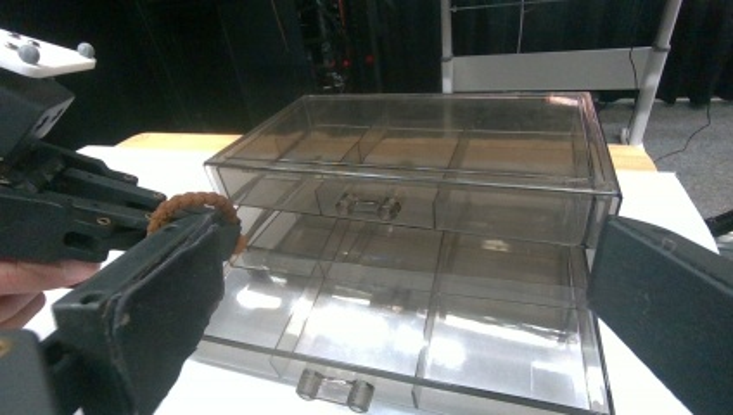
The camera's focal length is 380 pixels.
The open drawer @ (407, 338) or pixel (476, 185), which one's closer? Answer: pixel (476, 185)
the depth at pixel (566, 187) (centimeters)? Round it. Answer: 17 cm
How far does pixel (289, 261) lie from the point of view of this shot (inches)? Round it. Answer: 11 in
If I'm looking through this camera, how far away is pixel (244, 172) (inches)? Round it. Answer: 9 in
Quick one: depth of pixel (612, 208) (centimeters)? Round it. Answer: 16 cm
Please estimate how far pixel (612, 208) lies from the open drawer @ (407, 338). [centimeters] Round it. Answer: 14 cm
